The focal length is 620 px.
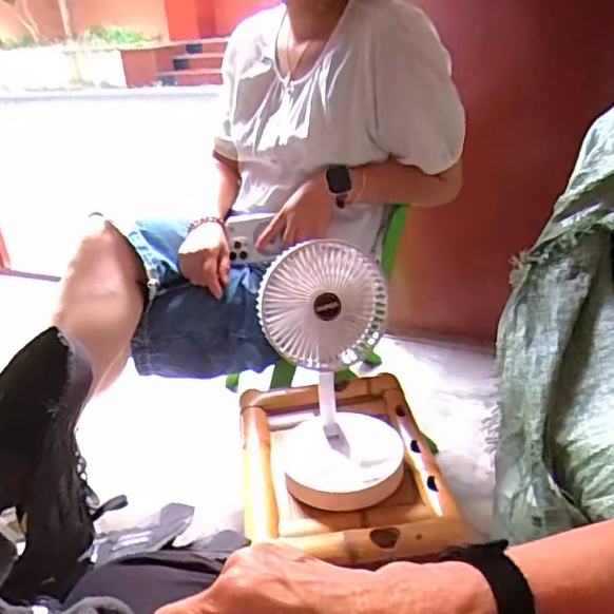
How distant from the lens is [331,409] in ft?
3.022

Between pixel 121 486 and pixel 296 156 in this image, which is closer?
pixel 296 156

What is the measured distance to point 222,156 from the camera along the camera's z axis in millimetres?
1219

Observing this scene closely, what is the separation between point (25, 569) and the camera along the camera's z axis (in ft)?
1.581

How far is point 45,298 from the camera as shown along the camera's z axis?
1955 millimetres

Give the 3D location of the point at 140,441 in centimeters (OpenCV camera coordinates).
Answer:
(-40.4, 32.7, 151.1)

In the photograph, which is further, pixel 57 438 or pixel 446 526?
pixel 446 526

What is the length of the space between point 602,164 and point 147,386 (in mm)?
1085

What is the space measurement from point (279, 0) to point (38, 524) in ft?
2.948

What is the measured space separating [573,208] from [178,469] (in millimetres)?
1144

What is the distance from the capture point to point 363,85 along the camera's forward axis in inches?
36.50

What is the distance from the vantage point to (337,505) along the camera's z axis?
779mm

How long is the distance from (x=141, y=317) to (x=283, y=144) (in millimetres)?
375

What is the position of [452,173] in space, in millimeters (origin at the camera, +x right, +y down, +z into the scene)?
(250, -230, 1070)

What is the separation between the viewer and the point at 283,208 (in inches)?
40.78

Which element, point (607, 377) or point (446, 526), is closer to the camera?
point (607, 377)

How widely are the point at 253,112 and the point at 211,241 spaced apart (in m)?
0.242

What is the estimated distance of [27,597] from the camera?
18.82 inches

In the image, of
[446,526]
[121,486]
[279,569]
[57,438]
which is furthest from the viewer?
[121,486]

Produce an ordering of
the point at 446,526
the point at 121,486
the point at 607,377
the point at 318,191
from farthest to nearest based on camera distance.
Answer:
1. the point at 121,486
2. the point at 318,191
3. the point at 446,526
4. the point at 607,377

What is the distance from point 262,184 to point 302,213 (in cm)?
12.8

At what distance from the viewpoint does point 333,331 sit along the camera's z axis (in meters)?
0.794

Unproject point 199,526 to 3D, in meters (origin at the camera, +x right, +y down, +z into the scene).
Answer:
(-0.273, 0.560, 1.582)
